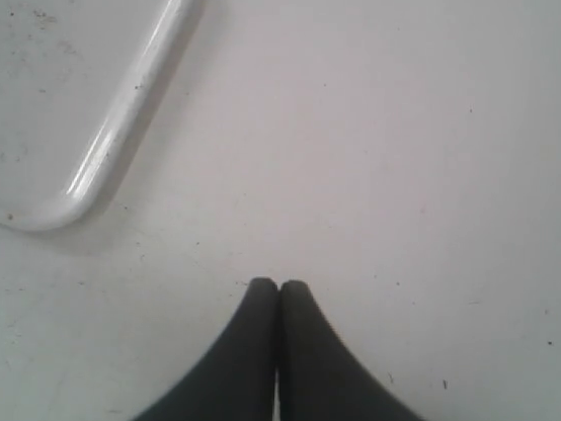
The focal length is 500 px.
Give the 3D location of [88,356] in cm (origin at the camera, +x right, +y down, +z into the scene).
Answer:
(-10.3, 7.9, 27.4)

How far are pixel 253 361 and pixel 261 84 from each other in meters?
0.256

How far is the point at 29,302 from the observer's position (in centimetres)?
27.3

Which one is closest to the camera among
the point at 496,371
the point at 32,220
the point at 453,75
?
the point at 32,220

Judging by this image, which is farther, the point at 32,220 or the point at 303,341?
the point at 32,220

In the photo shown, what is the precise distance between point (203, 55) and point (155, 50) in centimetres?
2.9

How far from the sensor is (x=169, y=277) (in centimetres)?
28.8

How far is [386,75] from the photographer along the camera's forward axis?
1.092 feet

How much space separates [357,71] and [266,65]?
6.1 centimetres

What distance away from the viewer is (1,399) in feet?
0.866

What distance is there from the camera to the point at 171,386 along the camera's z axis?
280 mm

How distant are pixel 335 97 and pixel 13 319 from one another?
0.747 ft

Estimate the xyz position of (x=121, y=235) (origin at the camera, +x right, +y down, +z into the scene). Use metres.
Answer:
(-0.091, 0.014, 0.287)

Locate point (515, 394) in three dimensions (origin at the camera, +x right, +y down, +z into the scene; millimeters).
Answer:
(144, 113, 315)

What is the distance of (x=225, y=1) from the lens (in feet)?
1.051

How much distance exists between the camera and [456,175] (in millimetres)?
331

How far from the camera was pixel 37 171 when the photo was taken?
0.926 feet

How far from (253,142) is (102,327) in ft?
0.450

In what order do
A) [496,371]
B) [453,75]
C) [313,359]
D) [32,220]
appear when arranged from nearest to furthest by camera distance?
[313,359]
[32,220]
[496,371]
[453,75]

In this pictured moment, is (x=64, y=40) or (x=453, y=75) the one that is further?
(x=453, y=75)

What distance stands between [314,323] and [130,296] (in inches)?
8.21

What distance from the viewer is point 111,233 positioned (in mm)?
286

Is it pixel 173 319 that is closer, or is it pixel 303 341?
pixel 303 341
